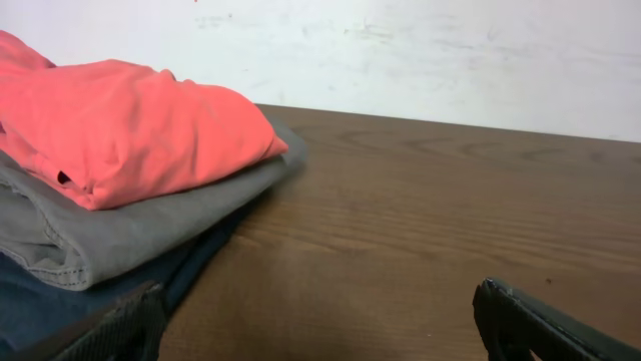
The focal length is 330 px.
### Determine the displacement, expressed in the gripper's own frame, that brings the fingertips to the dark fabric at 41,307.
Left: 152 mm, then down: 66 mm, then forward: 56 mm

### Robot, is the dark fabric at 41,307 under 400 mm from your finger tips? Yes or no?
Yes

